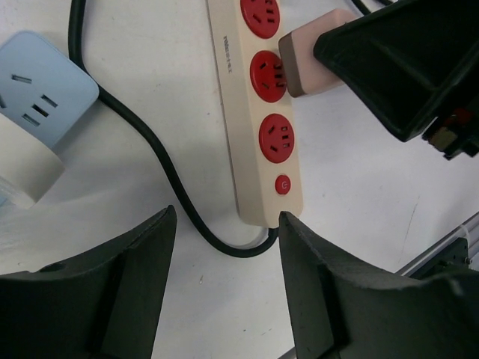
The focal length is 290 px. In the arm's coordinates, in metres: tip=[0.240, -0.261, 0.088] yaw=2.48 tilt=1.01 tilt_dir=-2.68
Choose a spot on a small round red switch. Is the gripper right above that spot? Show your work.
Small round red switch: at (282, 184)
Where the gripper would land: (172, 204)
Error right in the image ≈ 0.074 m
Error up in the image ≈ 0.016 m
Image right, in the arm's axes = (cos(yaw), sin(yaw)) = (cos(2.48), sin(2.48)) = (-0.789, 0.614)
Image up, in the arm's axes = (-sin(yaw), cos(yaw)) = (-0.614, -0.789)
Move = error right * image right + error up * image up = 0.074 * (-0.789, 0.614) + 0.016 * (-0.614, -0.789) = (-0.068, 0.033) m
Goal = tip + move = (0.240, -0.261) + (-0.068, 0.033) = (0.172, -0.228) m
Length of the move = sqrt((-0.068)^2 + 0.033^2) = 0.076 m
Lined up (within 0.02 m)? 0.076 >= 0.02, so no
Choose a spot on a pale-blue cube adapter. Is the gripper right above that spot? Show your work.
Pale-blue cube adapter: at (37, 90)
Where the gripper would land: (172, 204)
Error right in the image ≈ -0.081 m
Error up in the image ≈ 0.062 m
Image right, in the arm's axes = (cos(yaw), sin(yaw)) = (cos(2.48), sin(2.48)) = (-0.789, 0.614)
Image up, in the arm's axes = (-sin(yaw), cos(yaw)) = (-0.614, -0.789)
Move = error right * image right + error up * image up = -0.081 * (-0.789, 0.614) + 0.062 * (-0.614, -0.789) = (0.026, -0.099) m
Goal = tip + move = (0.240, -0.261) + (0.026, -0.099) = (0.266, -0.360) m
Length of the move = sqrt(0.026^2 + (-0.099)^2) = 0.102 m
Lined up (within 0.02 m)? 0.102 >= 0.02, so no
